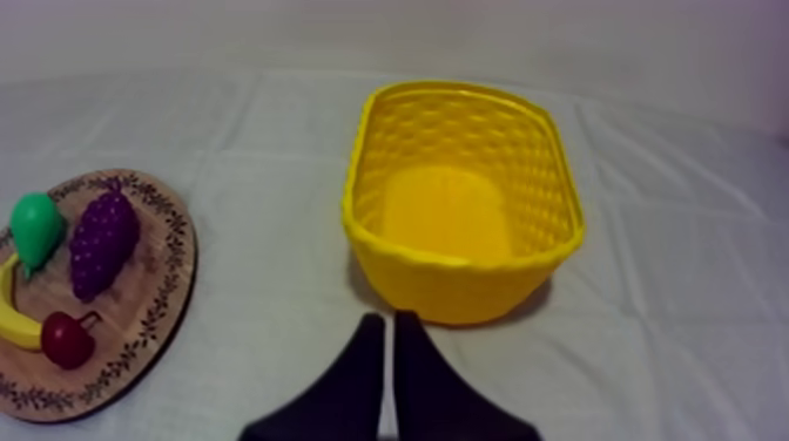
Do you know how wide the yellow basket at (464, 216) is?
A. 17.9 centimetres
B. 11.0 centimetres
A
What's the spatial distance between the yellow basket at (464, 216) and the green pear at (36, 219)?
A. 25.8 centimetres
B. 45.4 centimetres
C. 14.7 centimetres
B
